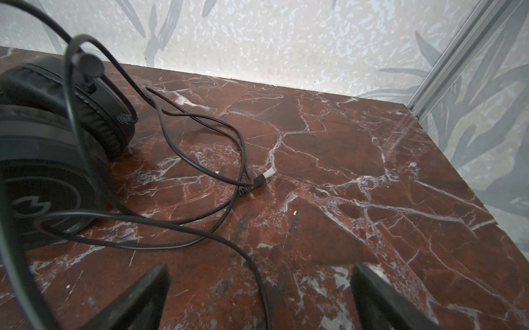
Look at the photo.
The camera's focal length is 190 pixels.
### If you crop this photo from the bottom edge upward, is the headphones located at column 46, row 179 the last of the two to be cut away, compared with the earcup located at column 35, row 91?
no

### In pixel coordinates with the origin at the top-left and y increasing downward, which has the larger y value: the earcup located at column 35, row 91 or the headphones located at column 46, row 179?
the headphones

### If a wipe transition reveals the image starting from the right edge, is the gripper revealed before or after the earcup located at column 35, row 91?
before

